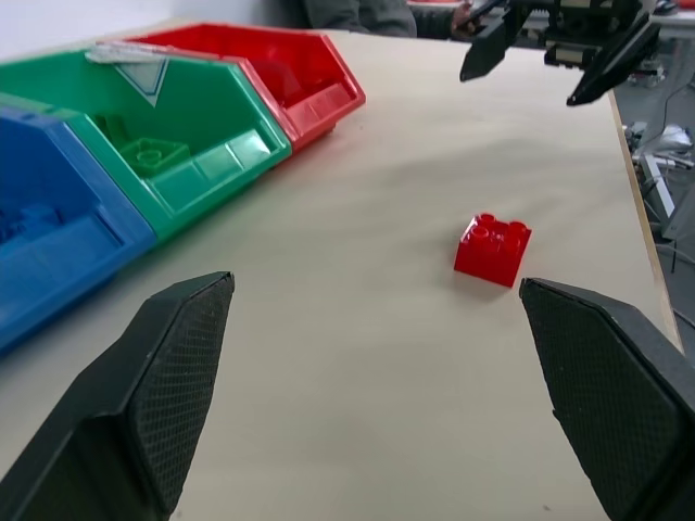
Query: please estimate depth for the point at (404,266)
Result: The camera is 23.0 cm from the point at (404,266).
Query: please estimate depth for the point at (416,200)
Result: The camera is 28.5 cm from the point at (416,200).
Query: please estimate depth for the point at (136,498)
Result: The camera is 6.1 cm from the point at (136,498).
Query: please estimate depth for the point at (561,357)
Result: The camera is 8.4 cm from the point at (561,357).
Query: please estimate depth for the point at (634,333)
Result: The camera is 6.8 cm from the point at (634,333).
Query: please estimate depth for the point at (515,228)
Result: The camera is 22.0 cm from the point at (515,228).
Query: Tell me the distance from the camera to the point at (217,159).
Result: Close to 24.9 cm.
